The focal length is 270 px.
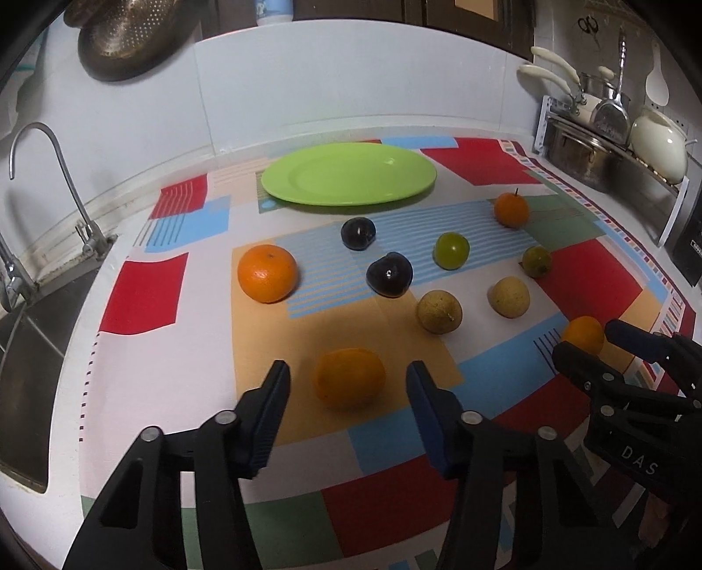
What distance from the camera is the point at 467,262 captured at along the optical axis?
0.207 metres

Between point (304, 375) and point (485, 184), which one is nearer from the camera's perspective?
point (304, 375)

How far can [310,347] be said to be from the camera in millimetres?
161

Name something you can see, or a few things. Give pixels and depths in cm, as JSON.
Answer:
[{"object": "green plate", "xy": [349, 173], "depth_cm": 32.6}]

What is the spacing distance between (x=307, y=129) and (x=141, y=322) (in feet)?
1.220

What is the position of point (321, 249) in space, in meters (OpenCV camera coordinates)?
(-0.022, -0.041, 0.226)

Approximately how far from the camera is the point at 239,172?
0.356 metres

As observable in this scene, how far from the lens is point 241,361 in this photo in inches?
6.10

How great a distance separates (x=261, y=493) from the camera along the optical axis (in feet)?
0.334

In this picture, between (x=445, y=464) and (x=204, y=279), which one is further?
(x=204, y=279)

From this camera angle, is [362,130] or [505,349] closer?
[505,349]

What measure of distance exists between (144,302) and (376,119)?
0.440 meters

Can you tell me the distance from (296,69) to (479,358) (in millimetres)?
442

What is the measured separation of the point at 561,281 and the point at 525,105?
0.545m

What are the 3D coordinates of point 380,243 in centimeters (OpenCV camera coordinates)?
(2.8, -4.6, 22.7)

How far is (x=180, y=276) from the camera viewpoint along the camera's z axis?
214 mm

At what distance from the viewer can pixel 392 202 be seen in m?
0.278

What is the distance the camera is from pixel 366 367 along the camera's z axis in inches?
4.86
